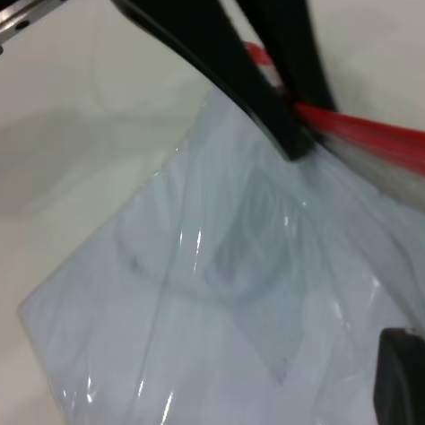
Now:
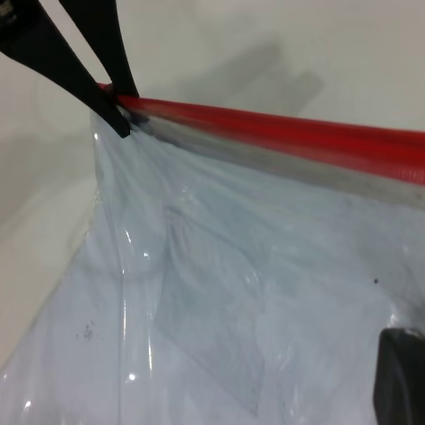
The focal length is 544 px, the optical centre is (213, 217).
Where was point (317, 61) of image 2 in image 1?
[384, 72]
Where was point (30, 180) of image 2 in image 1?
[69, 160]
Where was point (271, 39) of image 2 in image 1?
[335, 43]
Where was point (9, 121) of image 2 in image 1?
[52, 98]
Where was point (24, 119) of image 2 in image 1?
[68, 98]
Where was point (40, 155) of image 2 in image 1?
[82, 136]
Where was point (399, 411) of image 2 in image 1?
on the gripper
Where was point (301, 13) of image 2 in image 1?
[370, 21]
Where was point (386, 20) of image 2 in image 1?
out of view
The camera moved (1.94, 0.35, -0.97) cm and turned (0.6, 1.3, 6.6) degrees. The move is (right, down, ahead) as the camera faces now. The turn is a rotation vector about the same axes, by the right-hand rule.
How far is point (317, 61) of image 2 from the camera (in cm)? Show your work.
In image 1: (384, 72)
Lens distortion: small
Without the rotation = (384, 72) rotated by (-0.6, -1.3, -6.6) degrees = (353, 61)
Disparity in x = 353 - 317 = 36 px
Pixels from centre = 353 - 213 = 140 px
Depth = (focal length * move right - pixels from centre * move ahead) / disparity = (544 * 1.94 - 140 * (-0.97)) / 36 = (1055.36 - (-135.8)) / 36 = 1191.16 / 36 = 33.1 cm
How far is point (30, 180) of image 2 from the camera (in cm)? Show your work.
In image 1: (69, 160)
Lens distortion: small
Without the rotation = (69, 160) rotated by (-0.6, -1.3, -6.6) degrees = (51, 183)
Disparity in x = 51 - 30 = 21 px
Pixels from centre = 51 - 213 = -162 px
Depth = (focal length * move right - pixels from centre * move ahead) / disparity = (544 * 1.94 - (-162) * (-0.97)) / 21 = (1055.36 - 157.14) / 21 = 898.22 / 21 = 42.8 cm
